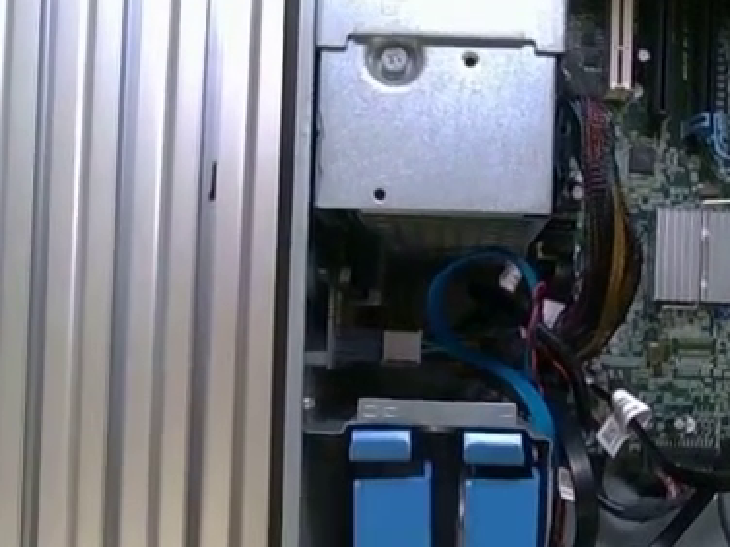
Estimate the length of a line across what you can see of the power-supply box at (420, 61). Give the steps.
True size: about 6.2 cm
Edges: (319, 59), (556, 64)
Size in pixels = sqrt((556 - 319)^2 + (64 - 59)^2) = 237 px
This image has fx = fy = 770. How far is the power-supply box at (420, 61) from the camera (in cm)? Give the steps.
Distance from the camera = focal length * true size / size in pixels = 770 * 6.2 / 237 = 20.1 cm
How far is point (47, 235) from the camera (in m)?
0.364
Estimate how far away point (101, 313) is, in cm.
36.5
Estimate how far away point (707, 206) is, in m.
0.347
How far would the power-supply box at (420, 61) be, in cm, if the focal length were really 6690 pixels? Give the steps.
Distance from the camera = focal length * true size / size in pixels = 6690 * 6.2 / 237 = 175.0 cm
